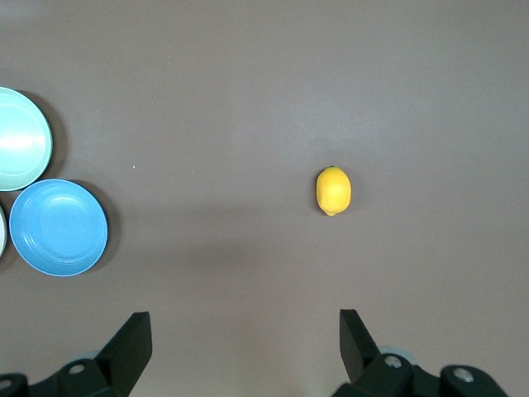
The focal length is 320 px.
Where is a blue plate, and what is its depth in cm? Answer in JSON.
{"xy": [58, 221], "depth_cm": 63.8}
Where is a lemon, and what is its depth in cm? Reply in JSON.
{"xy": [333, 185], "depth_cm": 56.7}
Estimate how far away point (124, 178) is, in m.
0.633
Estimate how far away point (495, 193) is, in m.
0.613
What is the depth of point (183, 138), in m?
0.619
